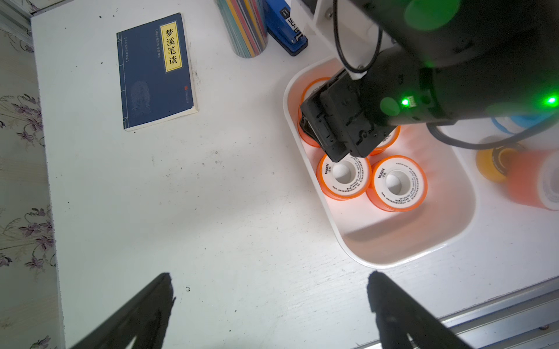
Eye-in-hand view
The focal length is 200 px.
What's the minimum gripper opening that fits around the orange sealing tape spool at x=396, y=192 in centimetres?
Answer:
7.0 cm.
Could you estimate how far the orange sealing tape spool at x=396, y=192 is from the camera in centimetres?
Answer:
27.6 cm.
